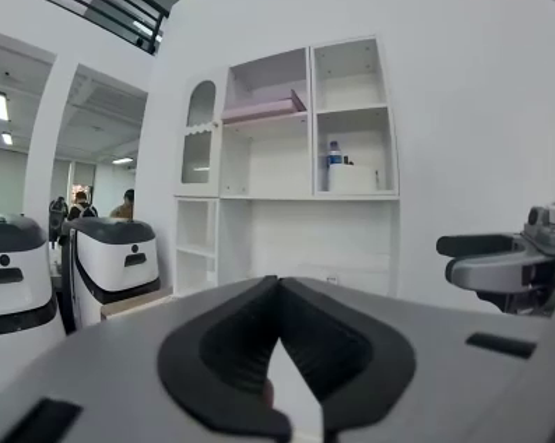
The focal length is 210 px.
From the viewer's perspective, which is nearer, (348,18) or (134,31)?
(348,18)

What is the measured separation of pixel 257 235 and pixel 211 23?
74.87 inches

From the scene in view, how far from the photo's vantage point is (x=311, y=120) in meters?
0.715

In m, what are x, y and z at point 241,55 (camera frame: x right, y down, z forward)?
(-0.261, -1.144, 1.161)

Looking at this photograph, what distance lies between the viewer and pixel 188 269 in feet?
3.563

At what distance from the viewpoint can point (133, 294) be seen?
48.47 inches

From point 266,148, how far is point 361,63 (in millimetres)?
642

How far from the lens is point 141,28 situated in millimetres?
1645

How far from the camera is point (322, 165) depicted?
779mm

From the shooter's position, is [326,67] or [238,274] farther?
[238,274]

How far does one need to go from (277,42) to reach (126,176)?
17.613 feet

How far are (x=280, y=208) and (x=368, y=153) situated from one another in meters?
0.513

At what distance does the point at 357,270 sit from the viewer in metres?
0.915

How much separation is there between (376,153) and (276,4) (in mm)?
1329

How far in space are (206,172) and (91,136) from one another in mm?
4488

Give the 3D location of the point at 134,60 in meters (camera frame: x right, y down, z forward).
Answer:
(-1.513, -1.588, 1.518)

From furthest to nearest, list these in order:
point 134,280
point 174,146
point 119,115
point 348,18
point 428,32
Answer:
point 119,115 > point 174,146 > point 134,280 > point 348,18 > point 428,32

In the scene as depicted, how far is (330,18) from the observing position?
85.1 centimetres

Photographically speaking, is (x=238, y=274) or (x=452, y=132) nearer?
(x=452, y=132)

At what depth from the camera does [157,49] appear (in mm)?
1809

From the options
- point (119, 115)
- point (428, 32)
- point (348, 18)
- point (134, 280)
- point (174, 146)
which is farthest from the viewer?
point (119, 115)

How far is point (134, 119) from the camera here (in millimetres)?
2719

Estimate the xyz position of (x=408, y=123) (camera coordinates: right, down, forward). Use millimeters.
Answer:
(578, -403, 757)
